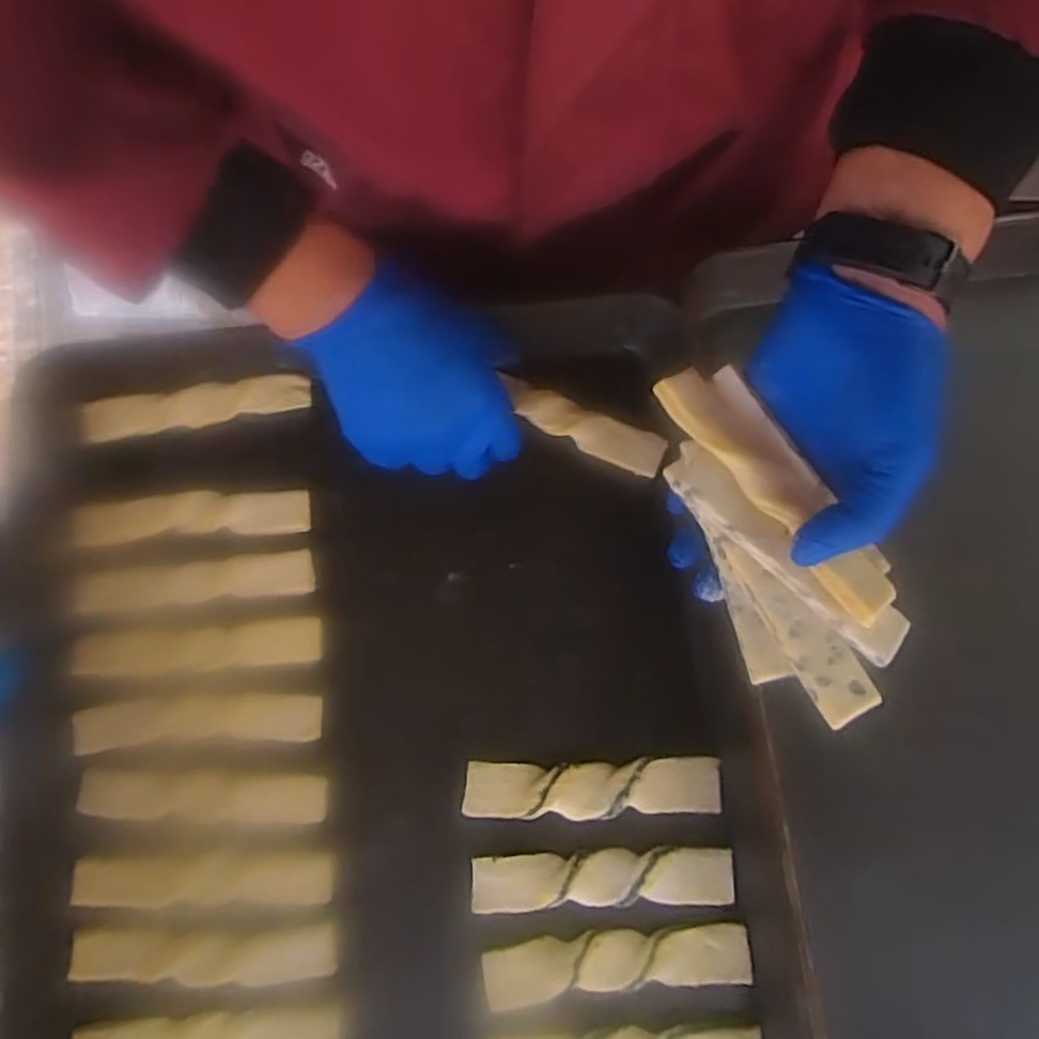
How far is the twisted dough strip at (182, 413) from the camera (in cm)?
48.8
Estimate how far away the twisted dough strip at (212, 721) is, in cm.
45.2
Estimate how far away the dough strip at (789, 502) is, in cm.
33.9
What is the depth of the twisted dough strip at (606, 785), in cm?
43.4
